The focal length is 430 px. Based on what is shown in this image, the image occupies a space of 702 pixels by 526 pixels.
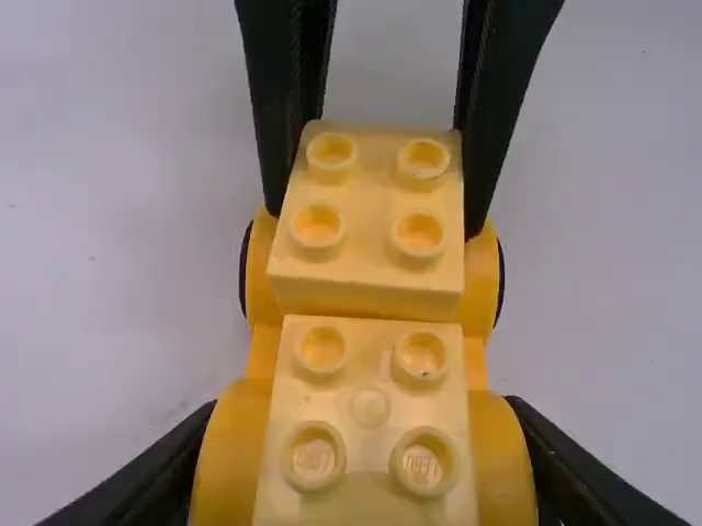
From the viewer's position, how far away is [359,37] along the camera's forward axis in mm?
194

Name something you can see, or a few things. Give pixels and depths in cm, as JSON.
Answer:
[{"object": "pale yellow brick", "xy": [369, 429], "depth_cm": 6.6}]

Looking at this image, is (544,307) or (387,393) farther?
(544,307)

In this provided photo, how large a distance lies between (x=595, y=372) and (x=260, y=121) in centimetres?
10.4

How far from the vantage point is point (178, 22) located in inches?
7.61

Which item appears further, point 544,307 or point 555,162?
point 555,162

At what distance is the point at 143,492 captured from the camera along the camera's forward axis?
6.0 centimetres

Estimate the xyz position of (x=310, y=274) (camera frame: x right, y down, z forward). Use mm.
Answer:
(-8, 1, 71)

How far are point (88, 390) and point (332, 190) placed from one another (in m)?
0.080

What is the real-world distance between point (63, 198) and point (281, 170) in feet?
0.316

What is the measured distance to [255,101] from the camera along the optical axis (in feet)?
0.257

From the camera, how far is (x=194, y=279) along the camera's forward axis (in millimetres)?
123

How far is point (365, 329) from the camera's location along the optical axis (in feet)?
0.245

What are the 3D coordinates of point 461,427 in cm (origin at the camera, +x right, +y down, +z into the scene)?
(1.6, 2.5, 6.7)

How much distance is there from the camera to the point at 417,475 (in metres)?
0.063

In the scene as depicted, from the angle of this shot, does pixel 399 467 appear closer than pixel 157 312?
Yes

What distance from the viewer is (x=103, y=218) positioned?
0.132 meters

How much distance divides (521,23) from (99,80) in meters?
0.167
